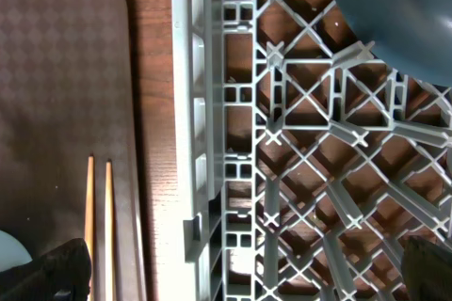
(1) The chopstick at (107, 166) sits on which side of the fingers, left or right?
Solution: Left
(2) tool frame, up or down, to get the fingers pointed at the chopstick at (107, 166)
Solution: Down
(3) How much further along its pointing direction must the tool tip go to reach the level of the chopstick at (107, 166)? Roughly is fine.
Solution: Roughly 0.19 metres
